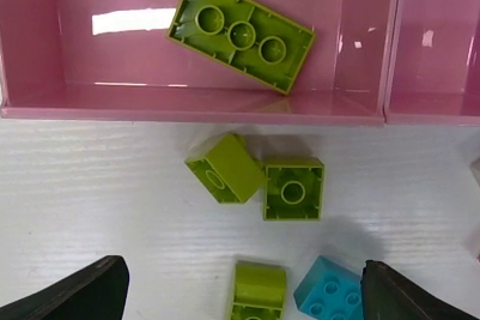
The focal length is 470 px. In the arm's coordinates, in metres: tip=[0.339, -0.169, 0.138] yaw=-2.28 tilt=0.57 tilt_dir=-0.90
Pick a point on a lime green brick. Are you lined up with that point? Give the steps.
Lime green brick: pixel (224, 167)
Where the gripper would land: (225, 191)
Gap right in the image ~ 0.000 m
Gap up in the image ~ 0.012 m
Image right, in the arm's axes = (cos(yaw), sin(yaw)) = (cos(-2.28), sin(-2.28)) = (-0.651, -0.759)
Image up, in the arm's axes = (-sin(yaw), cos(yaw)) = (0.759, -0.651)
Move = gap right * image right + gap up * image up = 0.000 * (-0.651, -0.759) + 0.012 * (0.759, -0.651) = (0.009, -0.008) m
Goal = tip + move = (0.339, -0.169) + (0.009, -0.008) = (0.348, -0.177) m
Distance to move = sqrt(0.009**2 + (-0.008)**2) = 0.012 m
Lined up (within 0.02 m)? 0.012 < 0.02, so yes
